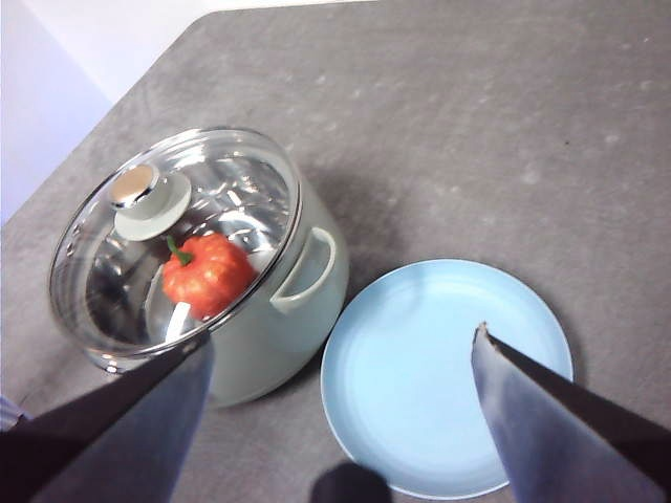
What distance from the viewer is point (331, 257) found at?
35.4 cm

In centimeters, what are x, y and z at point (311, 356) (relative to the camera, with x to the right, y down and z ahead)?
(-2.9, 9.5, 42.1)

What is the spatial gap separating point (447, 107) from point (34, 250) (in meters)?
0.621

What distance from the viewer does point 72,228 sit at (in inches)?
17.09

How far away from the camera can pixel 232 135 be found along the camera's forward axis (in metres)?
0.449

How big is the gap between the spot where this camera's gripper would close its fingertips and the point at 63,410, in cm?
7.0

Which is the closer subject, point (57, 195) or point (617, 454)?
point (617, 454)

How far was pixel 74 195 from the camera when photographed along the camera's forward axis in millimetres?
750

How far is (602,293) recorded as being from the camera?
0.393 metres

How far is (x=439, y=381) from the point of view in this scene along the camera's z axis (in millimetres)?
395

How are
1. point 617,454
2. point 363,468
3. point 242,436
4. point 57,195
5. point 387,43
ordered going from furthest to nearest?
1. point 57,195
2. point 387,43
3. point 242,436
4. point 363,468
5. point 617,454

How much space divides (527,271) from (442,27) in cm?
41.8

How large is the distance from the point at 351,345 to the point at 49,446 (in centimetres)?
37.5

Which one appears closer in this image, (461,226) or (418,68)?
(461,226)

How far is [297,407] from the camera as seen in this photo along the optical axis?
1.406 feet

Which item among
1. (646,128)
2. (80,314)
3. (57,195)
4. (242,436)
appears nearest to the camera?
(80,314)

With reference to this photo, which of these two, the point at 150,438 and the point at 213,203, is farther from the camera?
the point at 213,203

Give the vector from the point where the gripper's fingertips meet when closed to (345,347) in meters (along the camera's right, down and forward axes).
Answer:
(0.001, 0.063, 0.297)

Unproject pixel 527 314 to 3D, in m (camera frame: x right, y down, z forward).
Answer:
(0.151, 0.053, 0.391)

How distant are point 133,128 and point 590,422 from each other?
0.867 m

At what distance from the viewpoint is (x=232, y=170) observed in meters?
0.466

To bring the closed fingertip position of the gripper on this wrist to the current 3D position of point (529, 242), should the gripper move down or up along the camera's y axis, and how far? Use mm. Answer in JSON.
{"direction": "up", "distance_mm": 33}

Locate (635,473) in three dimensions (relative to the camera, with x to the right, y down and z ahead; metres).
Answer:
(0.043, 0.033, 0.070)

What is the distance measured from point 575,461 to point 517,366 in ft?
0.080

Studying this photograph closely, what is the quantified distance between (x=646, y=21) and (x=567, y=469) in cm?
63.2

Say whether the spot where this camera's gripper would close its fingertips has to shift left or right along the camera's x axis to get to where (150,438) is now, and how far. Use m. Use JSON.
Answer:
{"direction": "left", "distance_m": 0.038}

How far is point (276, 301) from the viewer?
35.1cm
